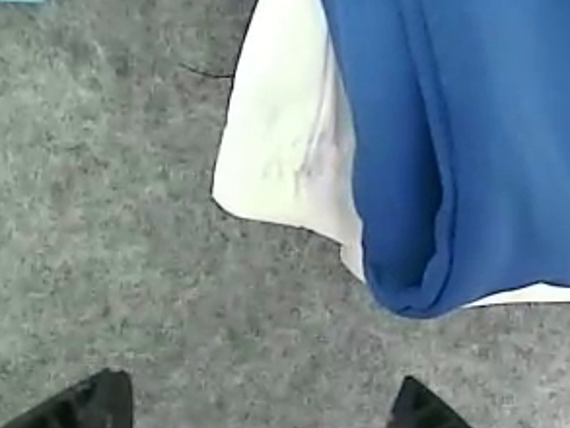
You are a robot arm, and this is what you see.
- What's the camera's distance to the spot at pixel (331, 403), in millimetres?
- 244 mm.
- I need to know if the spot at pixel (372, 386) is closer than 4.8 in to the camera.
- No.
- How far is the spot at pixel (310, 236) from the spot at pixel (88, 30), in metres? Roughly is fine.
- 0.08 m.
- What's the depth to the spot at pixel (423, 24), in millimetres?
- 135 mm.
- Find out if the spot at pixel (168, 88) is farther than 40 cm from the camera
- No.
